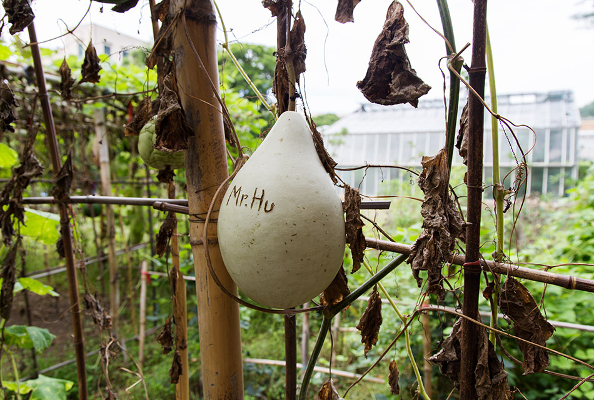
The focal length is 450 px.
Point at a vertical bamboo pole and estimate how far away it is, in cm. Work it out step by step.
Pixel: (109, 219)
Opposite edges: (100, 108), (117, 333)
Span in pixels = sqrt((117 - 100)^2 + (333 - 108)^2) = 226 px
Real span: about 120.7 cm
Depth = focal length * real span / span in pixels = 450 * 120.7 / 226 = 240.3 cm
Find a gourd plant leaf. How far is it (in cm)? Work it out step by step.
Pixel: (28, 337)
Opposite edges: (4, 334), (52, 340)
Span in pixels = sqrt((52 - 4)^2 + (340 - 334)^2) = 48 px
Real span: about 15.8 cm
Depth = focal length * real span / span in pixels = 450 * 15.8 / 48 = 148.1 cm
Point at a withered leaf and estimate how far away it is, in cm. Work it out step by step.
Pixel: (435, 224)
Opposite edges: (437, 300), (442, 148)
Span in pixels = sqrt((442 - 437)^2 + (300 - 148)^2) = 152 px
Real span: about 20.4 cm
Depth = focal length * real span / span in pixels = 450 * 20.4 / 152 = 60.4 cm
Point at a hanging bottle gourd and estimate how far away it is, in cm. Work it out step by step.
Pixel: (283, 220)
Opposite edges: (279, 306), (287, 111)
Span in pixels = sqrt((287 - 279)^2 + (306 - 111)^2) = 195 px
Real span: about 27.0 cm
Depth = focal length * real span / span in pixels = 450 * 27.0 / 195 = 62.3 cm
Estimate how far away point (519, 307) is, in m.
0.663
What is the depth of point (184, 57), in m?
0.733
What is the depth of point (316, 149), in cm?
68.1
